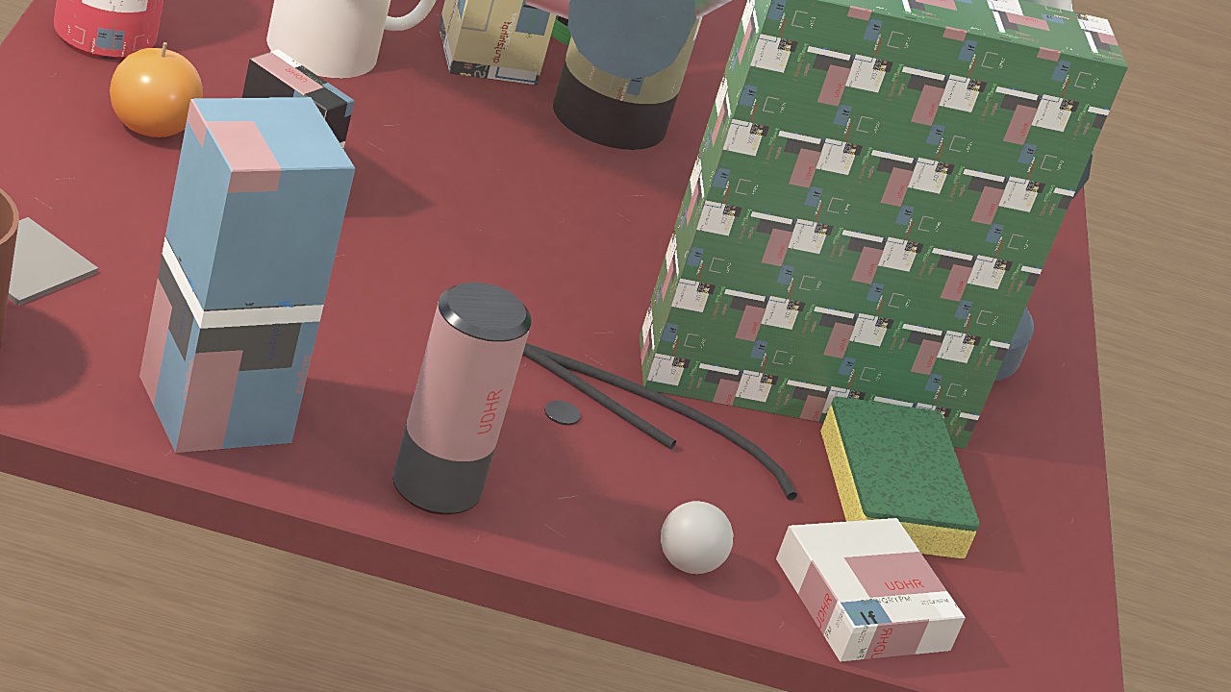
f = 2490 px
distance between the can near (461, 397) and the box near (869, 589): 0.3 meters
